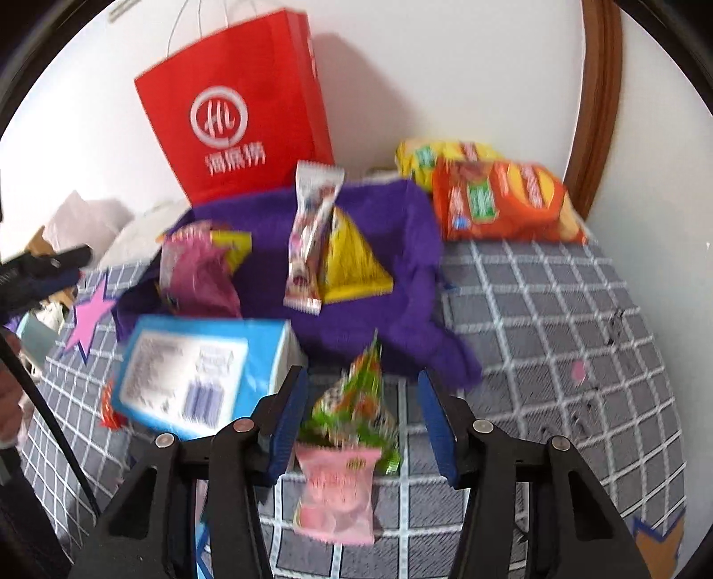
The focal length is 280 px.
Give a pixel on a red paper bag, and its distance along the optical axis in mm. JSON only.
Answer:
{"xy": [241, 107], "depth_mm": 236}

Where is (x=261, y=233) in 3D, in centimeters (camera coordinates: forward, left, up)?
(31.8, 12.6, 8.7)

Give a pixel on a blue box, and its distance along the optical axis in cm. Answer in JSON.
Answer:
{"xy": [196, 379], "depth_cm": 14.4}

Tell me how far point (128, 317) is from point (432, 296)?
0.306m

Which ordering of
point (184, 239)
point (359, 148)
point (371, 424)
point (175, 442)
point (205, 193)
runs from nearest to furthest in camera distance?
point (175, 442) < point (371, 424) < point (184, 239) < point (205, 193) < point (359, 148)

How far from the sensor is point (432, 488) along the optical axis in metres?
0.143

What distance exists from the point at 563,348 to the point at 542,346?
0.072 ft

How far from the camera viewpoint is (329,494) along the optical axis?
13.2cm

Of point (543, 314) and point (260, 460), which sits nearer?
point (260, 460)

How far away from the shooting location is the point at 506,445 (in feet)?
0.211

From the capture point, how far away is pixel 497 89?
0.296 meters

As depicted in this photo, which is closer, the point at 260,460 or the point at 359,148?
the point at 260,460

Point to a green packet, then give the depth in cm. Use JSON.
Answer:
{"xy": [357, 405], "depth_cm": 13.0}

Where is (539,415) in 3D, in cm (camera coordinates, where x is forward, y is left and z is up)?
(15.7, -12.9, -8.2)

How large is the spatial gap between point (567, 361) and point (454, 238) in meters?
0.162

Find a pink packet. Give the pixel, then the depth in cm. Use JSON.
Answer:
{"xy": [337, 495], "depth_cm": 13.2}

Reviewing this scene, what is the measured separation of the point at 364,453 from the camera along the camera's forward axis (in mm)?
145

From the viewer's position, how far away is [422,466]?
0.153 m

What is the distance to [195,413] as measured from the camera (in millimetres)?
131

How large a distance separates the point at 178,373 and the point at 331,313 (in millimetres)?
133

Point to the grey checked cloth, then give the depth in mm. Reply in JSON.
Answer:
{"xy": [557, 321], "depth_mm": 204}

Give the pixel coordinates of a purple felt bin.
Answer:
[401,250]

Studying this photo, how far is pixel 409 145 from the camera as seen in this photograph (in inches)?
13.26
